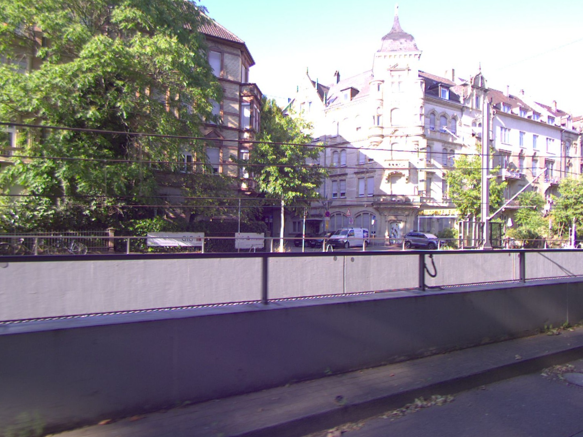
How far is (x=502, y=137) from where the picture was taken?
169 feet

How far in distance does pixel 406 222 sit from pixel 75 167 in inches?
1275

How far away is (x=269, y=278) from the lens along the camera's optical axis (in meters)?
12.3

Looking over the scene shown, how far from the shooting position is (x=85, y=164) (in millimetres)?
20568

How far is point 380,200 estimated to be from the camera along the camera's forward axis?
137 feet

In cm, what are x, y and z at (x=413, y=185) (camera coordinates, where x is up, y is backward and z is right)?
(337, -4255, 1288)

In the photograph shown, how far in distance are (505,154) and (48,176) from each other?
50862 millimetres

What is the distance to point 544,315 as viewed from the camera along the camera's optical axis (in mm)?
5596

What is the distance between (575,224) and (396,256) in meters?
47.9

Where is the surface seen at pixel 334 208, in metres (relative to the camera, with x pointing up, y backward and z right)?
(1.11, -47.34, 5.02)

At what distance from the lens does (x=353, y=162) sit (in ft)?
149

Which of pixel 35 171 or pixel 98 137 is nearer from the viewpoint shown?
pixel 98 137

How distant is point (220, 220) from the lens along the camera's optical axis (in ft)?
83.4

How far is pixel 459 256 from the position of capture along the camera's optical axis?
55.8 ft

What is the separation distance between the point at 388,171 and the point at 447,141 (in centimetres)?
869

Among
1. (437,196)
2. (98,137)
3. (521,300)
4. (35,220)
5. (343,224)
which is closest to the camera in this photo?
(521,300)

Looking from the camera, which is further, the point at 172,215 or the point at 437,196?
the point at 437,196

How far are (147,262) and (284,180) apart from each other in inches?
482

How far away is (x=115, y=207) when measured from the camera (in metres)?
27.8

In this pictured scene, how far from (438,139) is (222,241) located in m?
30.1

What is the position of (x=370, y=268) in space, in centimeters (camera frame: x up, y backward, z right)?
(-174, -1444, 285)

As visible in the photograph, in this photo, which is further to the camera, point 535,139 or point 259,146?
point 535,139

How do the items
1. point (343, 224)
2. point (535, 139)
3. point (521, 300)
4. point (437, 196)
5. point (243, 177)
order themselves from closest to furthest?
point (521, 300) < point (243, 177) < point (343, 224) < point (437, 196) < point (535, 139)
